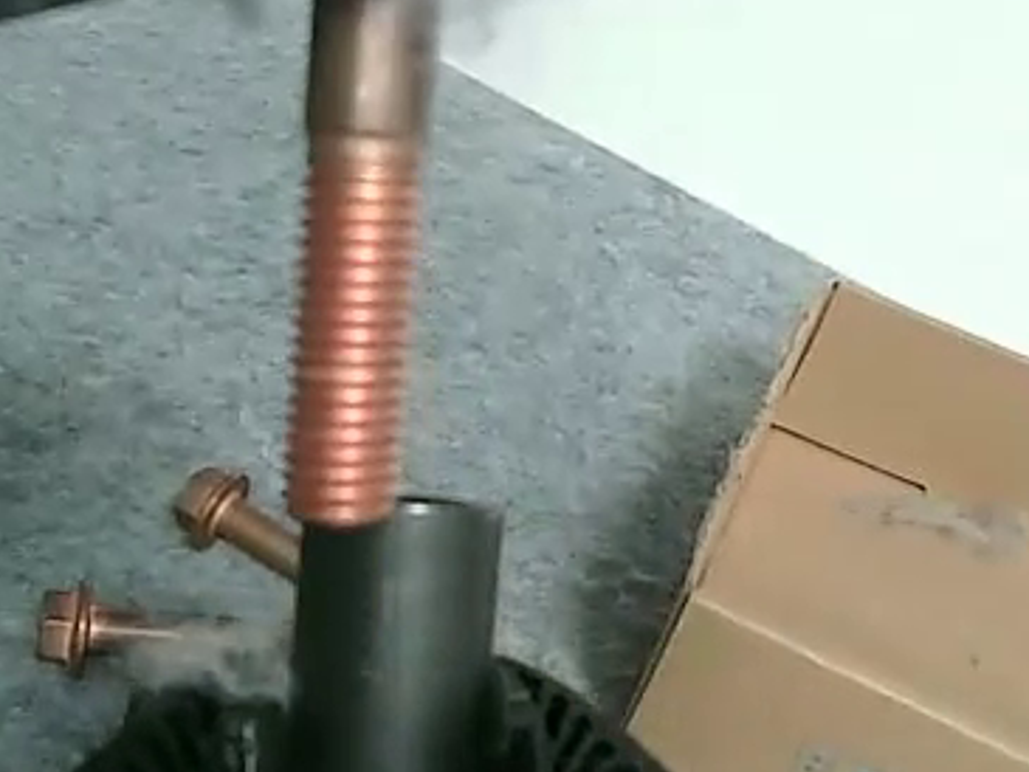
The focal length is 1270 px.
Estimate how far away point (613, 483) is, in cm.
35.0
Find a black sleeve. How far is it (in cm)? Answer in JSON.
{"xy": [393, 702], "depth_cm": 10.6}
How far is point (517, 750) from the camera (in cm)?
11.1
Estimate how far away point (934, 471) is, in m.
0.371
